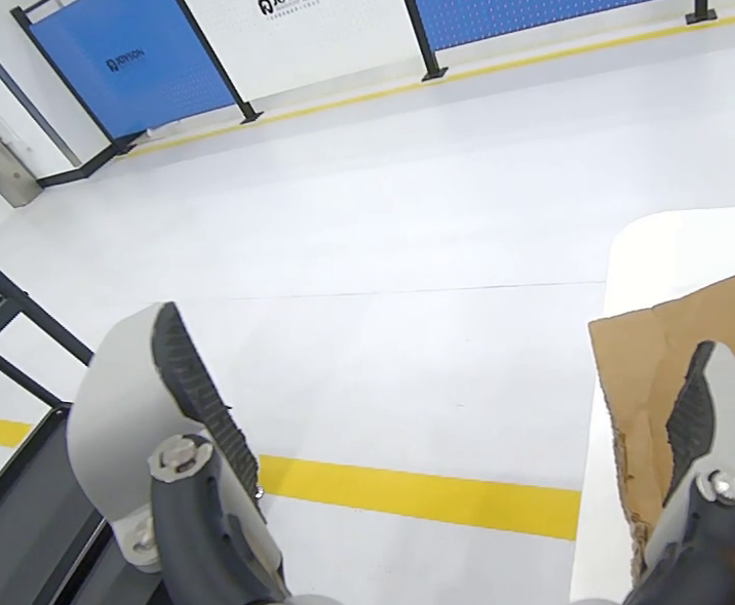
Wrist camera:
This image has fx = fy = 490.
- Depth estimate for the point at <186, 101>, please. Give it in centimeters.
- Its depth is about 366.9 cm.
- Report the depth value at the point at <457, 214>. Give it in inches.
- Somewhere near 68.0 in.
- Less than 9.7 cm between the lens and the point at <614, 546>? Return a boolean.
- false
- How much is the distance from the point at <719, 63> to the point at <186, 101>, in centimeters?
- approx 328.8 cm
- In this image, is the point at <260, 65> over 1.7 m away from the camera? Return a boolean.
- true
